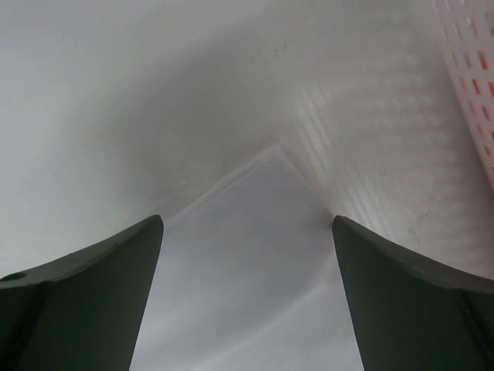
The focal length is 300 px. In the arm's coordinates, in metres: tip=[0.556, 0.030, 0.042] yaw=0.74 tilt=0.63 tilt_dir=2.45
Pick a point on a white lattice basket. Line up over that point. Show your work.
White lattice basket: at (453, 15)
Spot straight below the gripper: (249, 209)
Error right in the image ~ 0.088 m
Error up in the image ~ 0.095 m
Image right, in the arm's axes = (cos(yaw), sin(yaw)) = (cos(0.74), sin(0.74)) = (0.738, 0.674)
Image up, in the arm's axes = (-sin(yaw), cos(yaw)) = (-0.674, 0.738)
Move = error right * image right + error up * image up = 0.088 * (0.738, 0.674) + 0.095 * (-0.674, 0.738) = (0.001, 0.129) m
Target = tip + move = (0.556, 0.030) + (0.001, 0.129) = (0.557, 0.159) m
Distance to move = sqrt(0.001**2 + 0.129**2) = 0.129 m
Lined up before moving (within 0.02 m)? 0.129 >= 0.02, so no
